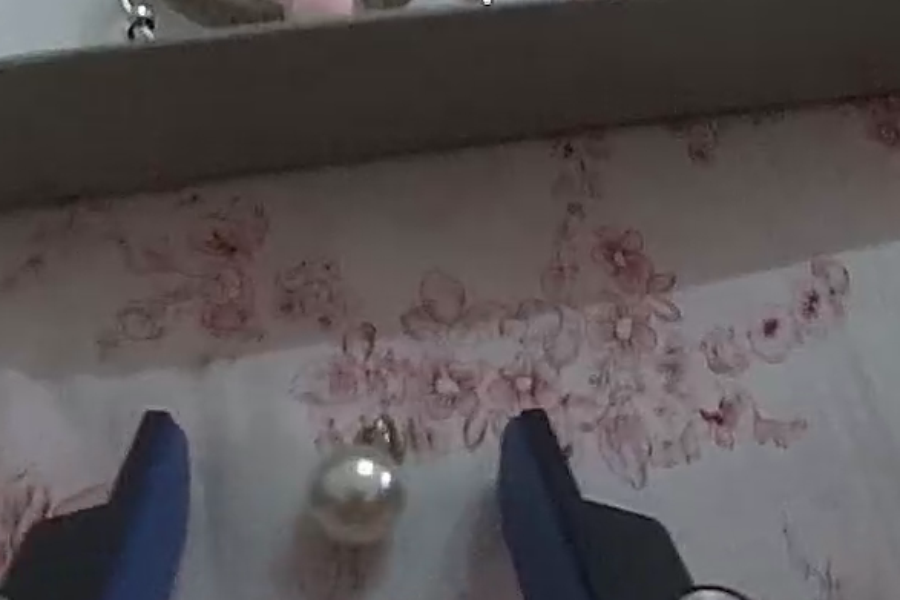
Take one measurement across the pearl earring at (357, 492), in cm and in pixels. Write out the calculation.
True span ≈ 1.5 cm
Endpoints: (357, 433), (357, 548)
Span in the image = 548 - 433 = 115 px
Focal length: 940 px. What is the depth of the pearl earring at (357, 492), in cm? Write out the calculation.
Distance = focal length × true span / span in the image = 940 × 1.5 / 115 = 12.3 cm
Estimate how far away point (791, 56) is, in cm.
15.2
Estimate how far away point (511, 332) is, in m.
0.140
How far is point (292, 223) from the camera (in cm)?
15.1
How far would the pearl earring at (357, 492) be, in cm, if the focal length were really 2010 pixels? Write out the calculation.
Distance = focal length × true span / span in the image = 2010 × 1.5 / 115 = 26.2 cm
